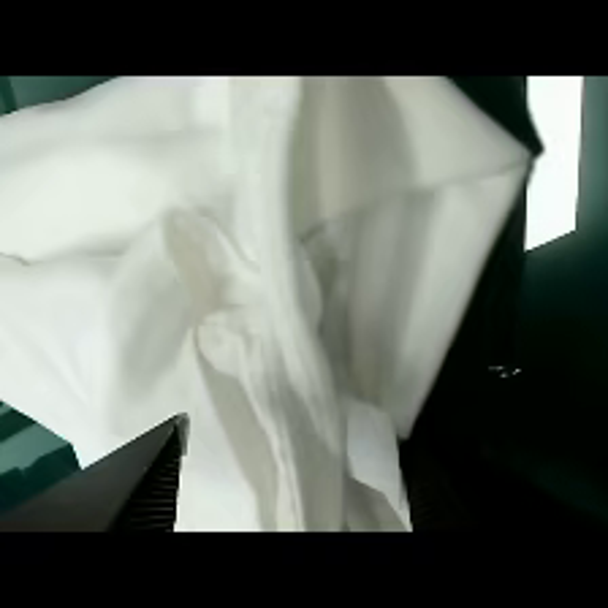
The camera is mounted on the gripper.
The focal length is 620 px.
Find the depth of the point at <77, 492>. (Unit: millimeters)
118 mm
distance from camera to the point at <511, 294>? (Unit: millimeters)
152 mm
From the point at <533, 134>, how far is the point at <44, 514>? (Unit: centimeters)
12.4 cm
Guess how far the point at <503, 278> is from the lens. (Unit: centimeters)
15.2 cm
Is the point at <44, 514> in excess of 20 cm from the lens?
No
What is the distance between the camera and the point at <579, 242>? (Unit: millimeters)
136 mm
